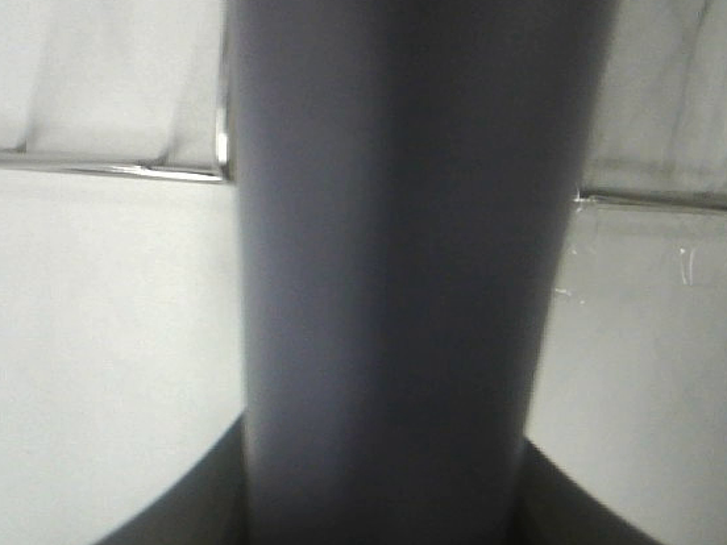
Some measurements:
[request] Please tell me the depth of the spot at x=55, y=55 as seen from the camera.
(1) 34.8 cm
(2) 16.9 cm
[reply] (2) 16.9 cm
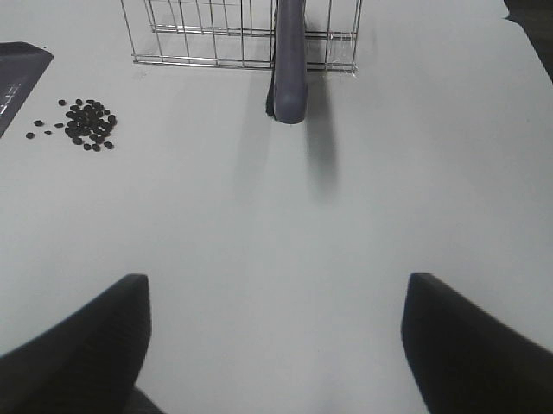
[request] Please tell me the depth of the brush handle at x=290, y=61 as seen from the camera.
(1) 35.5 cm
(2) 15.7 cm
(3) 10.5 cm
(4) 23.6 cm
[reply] (1) 35.5 cm
